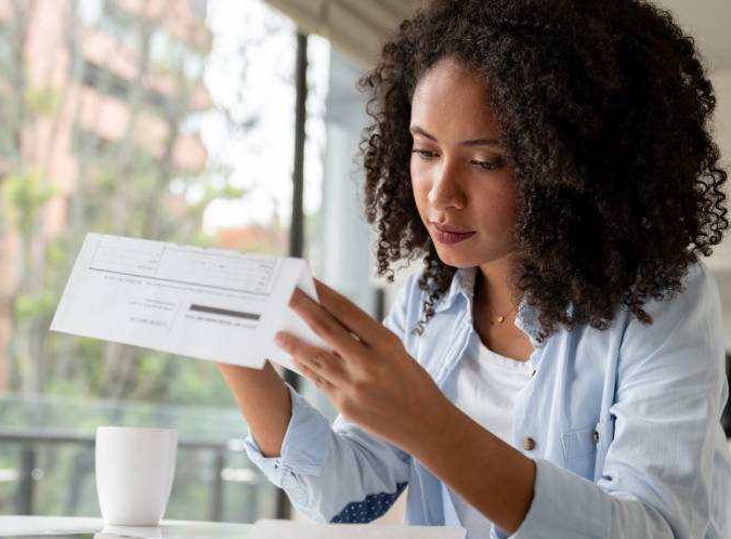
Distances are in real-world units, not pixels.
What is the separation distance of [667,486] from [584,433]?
0.22 m

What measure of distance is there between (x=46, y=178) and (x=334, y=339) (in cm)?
488

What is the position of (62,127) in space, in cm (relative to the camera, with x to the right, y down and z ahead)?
(-164, -77, 557)

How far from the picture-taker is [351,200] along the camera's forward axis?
4.60 m

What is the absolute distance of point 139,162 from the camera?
18.8 feet

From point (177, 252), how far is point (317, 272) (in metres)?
3.67

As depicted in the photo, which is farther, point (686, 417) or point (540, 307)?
point (540, 307)

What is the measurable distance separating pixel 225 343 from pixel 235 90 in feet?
16.1

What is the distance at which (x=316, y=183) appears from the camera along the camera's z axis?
467 cm

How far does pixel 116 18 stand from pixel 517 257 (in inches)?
180

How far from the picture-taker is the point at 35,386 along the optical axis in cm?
555

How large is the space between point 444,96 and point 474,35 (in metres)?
0.11

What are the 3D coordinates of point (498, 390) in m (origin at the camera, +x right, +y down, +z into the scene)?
(0.19, 0.17, 1.47)

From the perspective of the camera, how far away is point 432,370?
1.55 m

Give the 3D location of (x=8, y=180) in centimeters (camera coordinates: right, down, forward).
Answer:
(-187, -47, 538)

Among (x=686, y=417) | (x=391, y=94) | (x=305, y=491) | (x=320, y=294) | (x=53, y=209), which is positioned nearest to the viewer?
(x=320, y=294)

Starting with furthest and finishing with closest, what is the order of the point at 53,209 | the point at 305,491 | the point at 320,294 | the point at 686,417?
the point at 53,209, the point at 305,491, the point at 686,417, the point at 320,294

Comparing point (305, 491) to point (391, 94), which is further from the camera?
point (391, 94)

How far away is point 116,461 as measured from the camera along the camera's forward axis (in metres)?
1.23

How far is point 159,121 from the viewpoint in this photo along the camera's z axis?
5.75 m

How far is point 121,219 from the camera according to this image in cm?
572

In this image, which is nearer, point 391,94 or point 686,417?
point 686,417

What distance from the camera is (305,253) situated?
4506 mm
